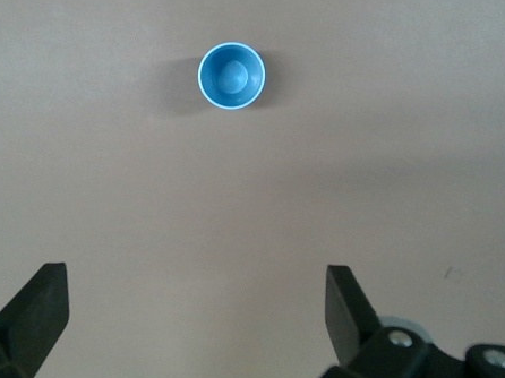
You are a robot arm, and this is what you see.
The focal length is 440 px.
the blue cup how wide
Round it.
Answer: Approx. 3 inches.
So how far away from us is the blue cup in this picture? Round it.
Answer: Approx. 24 inches.
